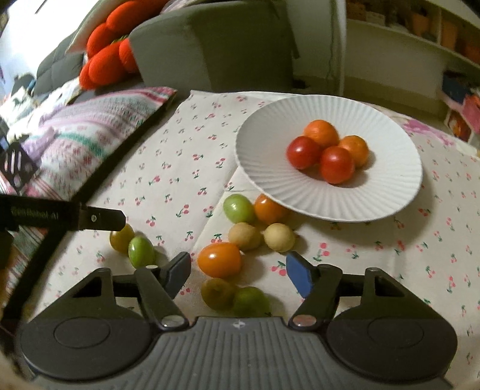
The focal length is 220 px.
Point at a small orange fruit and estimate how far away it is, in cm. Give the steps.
Position in the image: (269, 209)
Endpoints: (253, 203), (283, 221)
Span in the image = √((283 - 253)² + (221 - 203)²) = 35 px
Actual span ≈ 3.3 cm
Distance from the camera = focal length · actual span / span in the image = 220 · 3.3 / 35 = 20.7 cm
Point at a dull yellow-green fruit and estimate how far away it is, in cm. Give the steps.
Position in the image: (217, 293)
Endpoints: (200, 288), (233, 300)
Span in the image = √((233 - 200)² + (300 - 288)²) = 35 px
Actual span ≈ 2.8 cm
Distance from the camera = focal length · actual span / span in the image = 220 · 2.8 / 35 = 17.6 cm
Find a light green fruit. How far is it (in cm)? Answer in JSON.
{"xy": [239, 208], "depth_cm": 21.0}
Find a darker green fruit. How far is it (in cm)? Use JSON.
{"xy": [251, 301], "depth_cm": 15.5}
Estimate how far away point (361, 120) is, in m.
0.252
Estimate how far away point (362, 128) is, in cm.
24.9
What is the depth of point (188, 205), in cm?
25.1
